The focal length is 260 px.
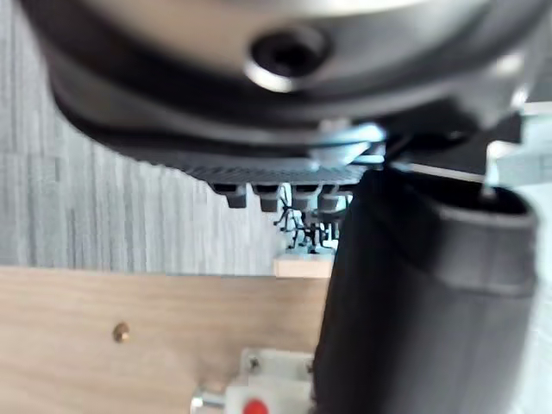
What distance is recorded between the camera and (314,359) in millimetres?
75

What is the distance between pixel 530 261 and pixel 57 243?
0.963m

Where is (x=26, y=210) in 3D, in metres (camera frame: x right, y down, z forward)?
(-0.664, -0.038, 0.644)

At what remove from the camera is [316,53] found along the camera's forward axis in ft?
0.130

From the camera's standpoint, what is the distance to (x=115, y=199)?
89.8 cm

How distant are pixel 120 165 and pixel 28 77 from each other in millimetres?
334

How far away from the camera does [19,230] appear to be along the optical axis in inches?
24.78

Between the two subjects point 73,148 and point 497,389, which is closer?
point 497,389

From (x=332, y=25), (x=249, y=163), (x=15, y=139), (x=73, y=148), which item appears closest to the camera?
(x=332, y=25)

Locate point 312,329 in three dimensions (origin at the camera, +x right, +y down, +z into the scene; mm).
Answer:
(15, 63, 152)

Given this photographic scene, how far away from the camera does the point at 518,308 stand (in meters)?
0.045

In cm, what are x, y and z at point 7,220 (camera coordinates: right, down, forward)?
(-67.2, -1.1, 60.3)

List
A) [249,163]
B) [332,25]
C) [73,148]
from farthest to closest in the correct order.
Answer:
1. [73,148]
2. [249,163]
3. [332,25]

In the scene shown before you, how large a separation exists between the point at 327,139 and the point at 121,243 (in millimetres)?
1062

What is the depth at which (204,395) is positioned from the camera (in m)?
0.140

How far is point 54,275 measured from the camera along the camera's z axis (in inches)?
7.01

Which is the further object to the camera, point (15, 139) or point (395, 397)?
point (15, 139)

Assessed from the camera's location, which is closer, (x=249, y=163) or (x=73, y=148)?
(x=249, y=163)

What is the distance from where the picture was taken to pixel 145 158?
0.198 feet

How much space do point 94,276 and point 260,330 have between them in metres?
0.122

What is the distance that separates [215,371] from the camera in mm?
146

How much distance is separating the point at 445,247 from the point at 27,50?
1.017 metres

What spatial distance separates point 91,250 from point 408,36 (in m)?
1.013
